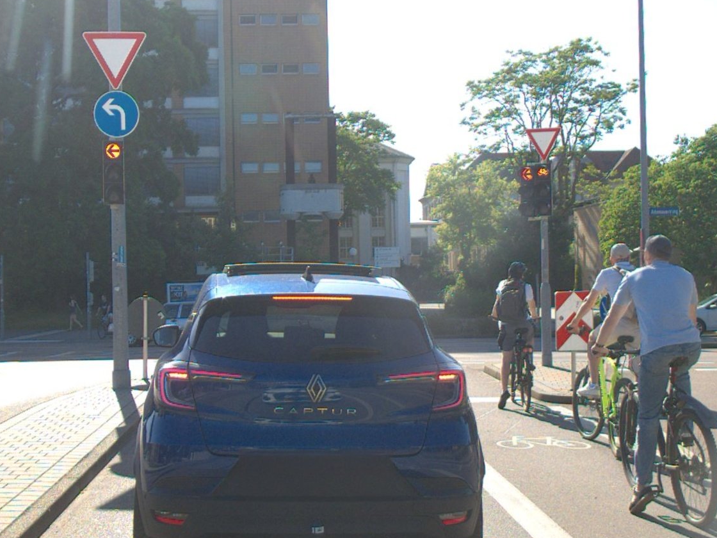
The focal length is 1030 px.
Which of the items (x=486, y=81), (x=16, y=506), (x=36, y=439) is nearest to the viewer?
(x=16, y=506)

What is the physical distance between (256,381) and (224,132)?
248ft

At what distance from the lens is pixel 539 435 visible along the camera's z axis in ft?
34.0

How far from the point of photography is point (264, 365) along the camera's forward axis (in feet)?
15.7

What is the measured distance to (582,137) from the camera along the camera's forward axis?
6711cm

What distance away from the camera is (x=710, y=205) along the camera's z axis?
42.9 m

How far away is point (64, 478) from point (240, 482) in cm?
301

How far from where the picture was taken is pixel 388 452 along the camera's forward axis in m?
4.85

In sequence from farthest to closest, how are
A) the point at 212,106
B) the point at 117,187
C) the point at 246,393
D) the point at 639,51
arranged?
the point at 212,106
the point at 117,187
the point at 639,51
the point at 246,393

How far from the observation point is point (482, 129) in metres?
71.5

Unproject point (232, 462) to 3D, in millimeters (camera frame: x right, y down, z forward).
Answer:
(-588, 856, 4781)

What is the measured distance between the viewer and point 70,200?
5144 centimetres

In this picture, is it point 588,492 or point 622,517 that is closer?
point 622,517

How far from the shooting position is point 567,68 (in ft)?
222

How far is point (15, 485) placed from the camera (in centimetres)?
697

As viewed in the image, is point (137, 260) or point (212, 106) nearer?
point (137, 260)

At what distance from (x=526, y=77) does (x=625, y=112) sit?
7.65 m

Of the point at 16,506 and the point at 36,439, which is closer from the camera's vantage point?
the point at 16,506

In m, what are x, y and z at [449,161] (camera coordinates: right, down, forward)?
(7.03, -7.93, 80.43)

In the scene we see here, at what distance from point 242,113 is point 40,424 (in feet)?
231

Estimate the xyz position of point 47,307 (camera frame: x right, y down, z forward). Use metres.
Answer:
(-16.99, 2.02, 55.61)

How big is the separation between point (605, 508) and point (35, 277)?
46988 millimetres

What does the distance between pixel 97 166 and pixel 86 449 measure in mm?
46534
